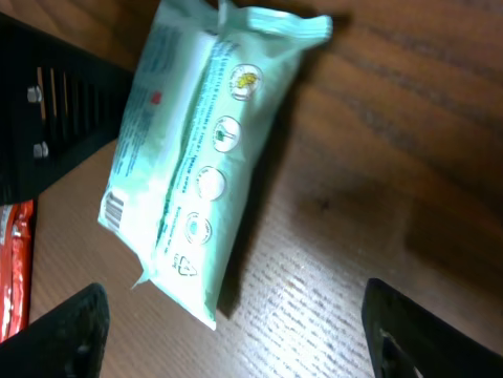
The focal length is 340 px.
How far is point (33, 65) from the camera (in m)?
0.11
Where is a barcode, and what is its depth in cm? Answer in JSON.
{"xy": [112, 203], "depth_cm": 15.1}
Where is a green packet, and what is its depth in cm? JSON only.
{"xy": [219, 62], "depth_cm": 12.2}
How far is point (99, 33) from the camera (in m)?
0.20
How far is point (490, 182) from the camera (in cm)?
9.9
